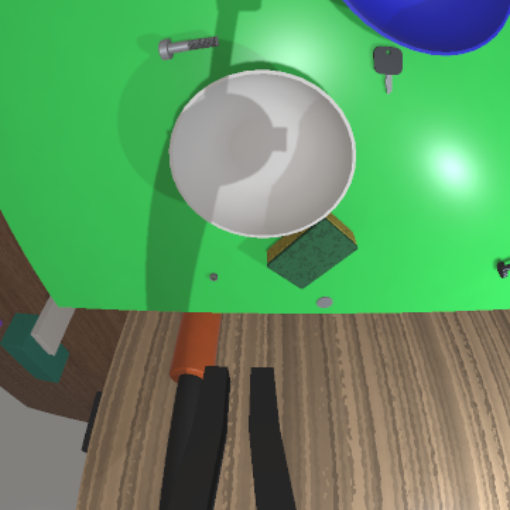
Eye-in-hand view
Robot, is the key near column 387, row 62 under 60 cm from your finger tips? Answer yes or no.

Yes.

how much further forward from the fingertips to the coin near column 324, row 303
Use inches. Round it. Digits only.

9

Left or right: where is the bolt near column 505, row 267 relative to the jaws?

right

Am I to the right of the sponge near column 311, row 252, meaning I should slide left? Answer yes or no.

No.

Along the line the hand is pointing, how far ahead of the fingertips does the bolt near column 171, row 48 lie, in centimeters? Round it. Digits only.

21

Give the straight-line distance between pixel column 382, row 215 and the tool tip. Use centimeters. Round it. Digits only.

27

